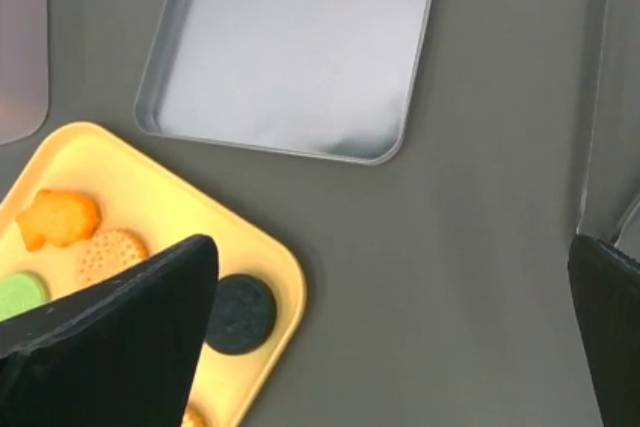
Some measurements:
Suppose the yellow tray located at (142, 199) doesn't move. Would the gripper need to move left to come in line with it? Answer in JSON. -> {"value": true}
Someone wants to drag the black cookie located at (243, 310) to the orange cookie located at (112, 252). Do they drag it right or left in the picture? Answer in JSON. -> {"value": "left"}
Down or up: in the picture, where is the yellow tray located at (142, 199) compared with the black cookie located at (243, 310)? Answer in JSON. -> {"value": "up"}
